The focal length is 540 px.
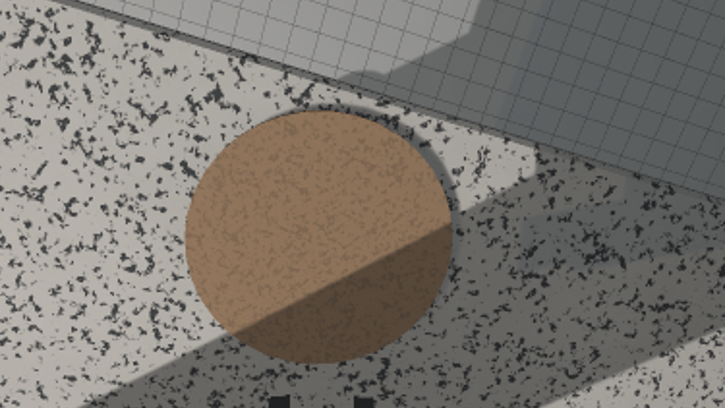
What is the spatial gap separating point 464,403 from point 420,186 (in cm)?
9.2

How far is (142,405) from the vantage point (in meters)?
0.20

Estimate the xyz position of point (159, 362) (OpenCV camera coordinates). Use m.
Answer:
(-0.077, 0.059, 0.197)

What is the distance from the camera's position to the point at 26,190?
0.17m

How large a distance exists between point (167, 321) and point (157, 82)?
0.283ft

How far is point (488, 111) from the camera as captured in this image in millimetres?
981

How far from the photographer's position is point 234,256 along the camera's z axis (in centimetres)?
18.5

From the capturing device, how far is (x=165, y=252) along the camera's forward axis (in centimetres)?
18.6

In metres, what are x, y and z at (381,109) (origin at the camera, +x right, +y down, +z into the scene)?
(0.006, -0.032, 0.181)

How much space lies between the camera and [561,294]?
0.680 feet

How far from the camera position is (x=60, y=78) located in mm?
167

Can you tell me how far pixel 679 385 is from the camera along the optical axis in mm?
224
